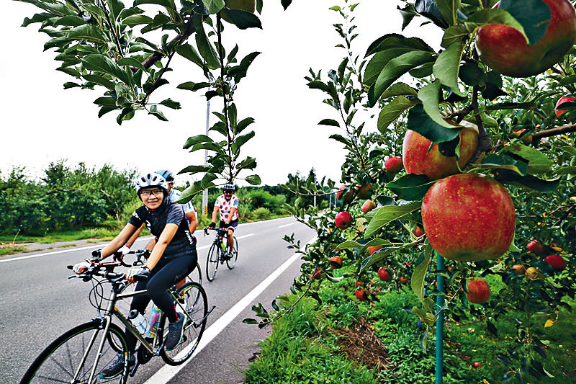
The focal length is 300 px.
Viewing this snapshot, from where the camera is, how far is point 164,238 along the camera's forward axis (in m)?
2.64

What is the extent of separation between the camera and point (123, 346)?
2.40 meters

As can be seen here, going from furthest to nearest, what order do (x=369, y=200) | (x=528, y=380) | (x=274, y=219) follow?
(x=274, y=219) → (x=528, y=380) → (x=369, y=200)

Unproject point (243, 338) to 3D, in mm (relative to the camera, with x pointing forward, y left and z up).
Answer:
(3268, 490, -1624)

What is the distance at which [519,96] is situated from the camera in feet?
5.34

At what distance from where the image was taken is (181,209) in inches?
115

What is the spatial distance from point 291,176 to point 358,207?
70cm

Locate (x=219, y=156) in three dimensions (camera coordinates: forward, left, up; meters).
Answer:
(0.83, 0.19, 0.10)

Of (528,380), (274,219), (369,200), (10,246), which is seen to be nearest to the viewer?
(369,200)

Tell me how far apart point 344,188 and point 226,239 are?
4905 mm

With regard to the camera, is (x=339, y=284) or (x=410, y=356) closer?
(x=410, y=356)

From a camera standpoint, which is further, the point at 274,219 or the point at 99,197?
the point at 274,219

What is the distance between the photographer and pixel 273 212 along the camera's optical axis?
25156 mm

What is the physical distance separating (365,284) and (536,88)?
1656 mm

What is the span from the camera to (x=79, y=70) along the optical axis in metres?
1.01

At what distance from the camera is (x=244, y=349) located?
303 cm

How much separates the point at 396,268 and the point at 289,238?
2.58 feet

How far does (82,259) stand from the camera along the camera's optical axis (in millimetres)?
6312

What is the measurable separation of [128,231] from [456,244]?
2.93m

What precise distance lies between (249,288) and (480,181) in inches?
193

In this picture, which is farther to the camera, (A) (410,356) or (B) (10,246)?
(B) (10,246)

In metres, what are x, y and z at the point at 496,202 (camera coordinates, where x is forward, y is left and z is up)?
(0.54, -0.38, -0.02)

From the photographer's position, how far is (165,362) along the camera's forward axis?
9.04ft
